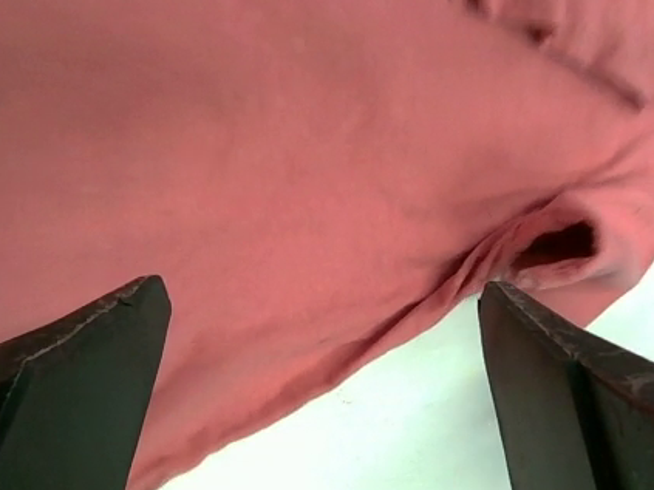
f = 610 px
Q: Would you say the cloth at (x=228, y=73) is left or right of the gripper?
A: Left
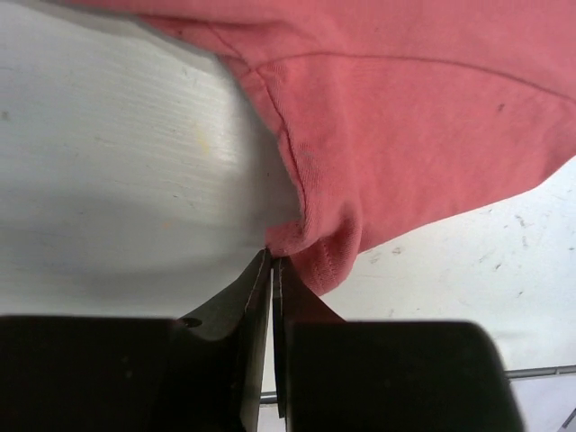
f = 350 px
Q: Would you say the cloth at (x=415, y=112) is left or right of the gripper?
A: Right
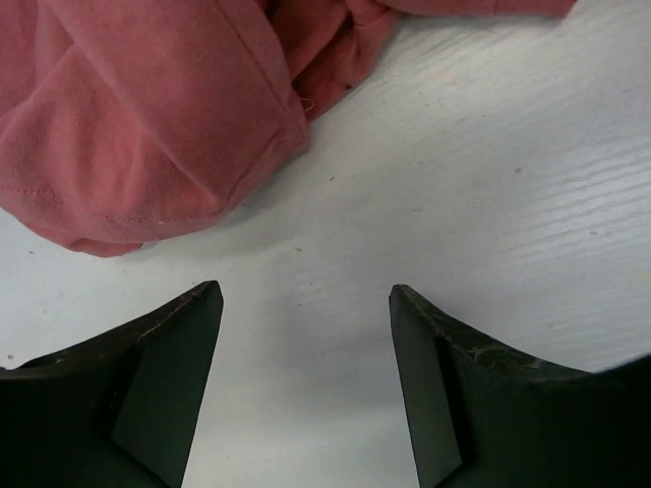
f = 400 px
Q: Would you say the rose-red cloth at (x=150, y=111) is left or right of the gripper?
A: Left
